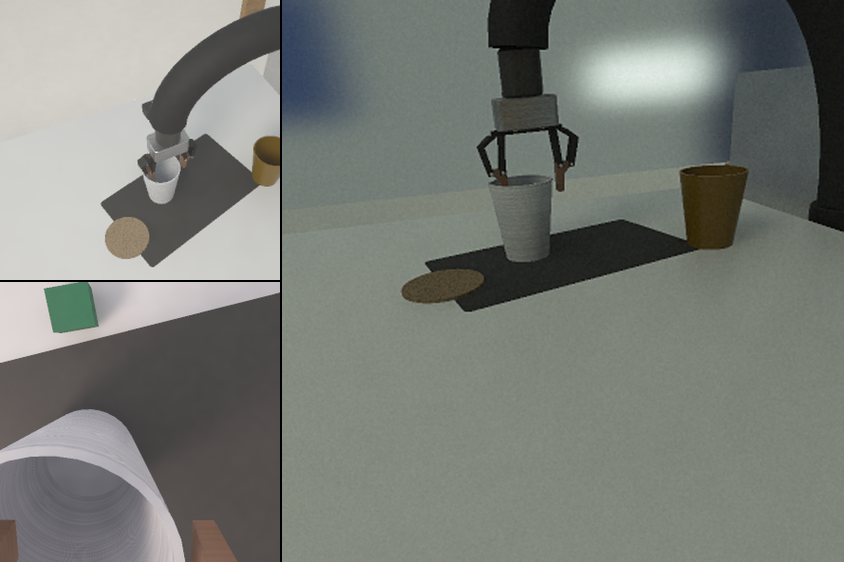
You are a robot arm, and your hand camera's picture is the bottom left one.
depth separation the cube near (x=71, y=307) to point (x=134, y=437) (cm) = 4.4
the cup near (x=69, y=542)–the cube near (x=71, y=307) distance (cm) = 12.4
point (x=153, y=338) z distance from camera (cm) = 18.8
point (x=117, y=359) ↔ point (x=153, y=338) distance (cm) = 2.5
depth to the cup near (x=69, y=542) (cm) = 17.1
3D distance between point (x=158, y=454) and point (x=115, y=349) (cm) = 7.3
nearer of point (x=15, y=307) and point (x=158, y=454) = point (x=15, y=307)
